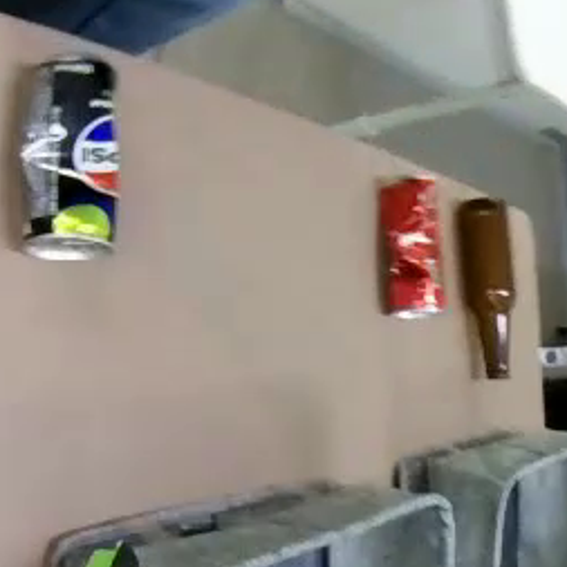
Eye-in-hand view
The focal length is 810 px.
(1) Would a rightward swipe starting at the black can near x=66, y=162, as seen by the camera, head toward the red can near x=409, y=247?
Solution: yes
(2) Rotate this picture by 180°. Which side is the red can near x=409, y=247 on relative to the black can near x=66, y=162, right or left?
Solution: left
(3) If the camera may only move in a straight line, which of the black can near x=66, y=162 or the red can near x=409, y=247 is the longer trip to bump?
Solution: the red can
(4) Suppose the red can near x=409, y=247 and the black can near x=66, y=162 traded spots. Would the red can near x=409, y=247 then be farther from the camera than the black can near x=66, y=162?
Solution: no
